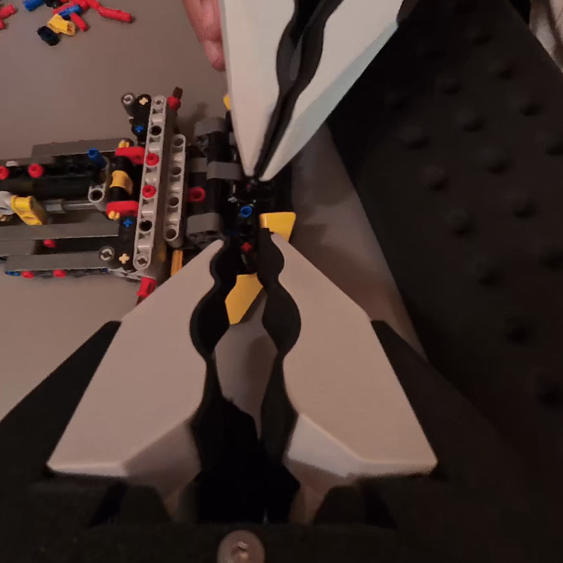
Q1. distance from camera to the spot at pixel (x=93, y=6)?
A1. 239 millimeters

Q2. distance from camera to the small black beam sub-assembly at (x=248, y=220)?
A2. 153 millimeters

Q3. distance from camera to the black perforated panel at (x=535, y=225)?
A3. 156 millimeters

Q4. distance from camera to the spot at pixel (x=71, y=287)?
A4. 178 millimeters

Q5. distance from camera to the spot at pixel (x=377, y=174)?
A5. 173 millimeters

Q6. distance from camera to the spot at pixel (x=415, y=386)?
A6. 81 millimeters

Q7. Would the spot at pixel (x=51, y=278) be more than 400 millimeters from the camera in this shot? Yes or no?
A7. No

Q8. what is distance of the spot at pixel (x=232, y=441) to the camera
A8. 152 millimeters

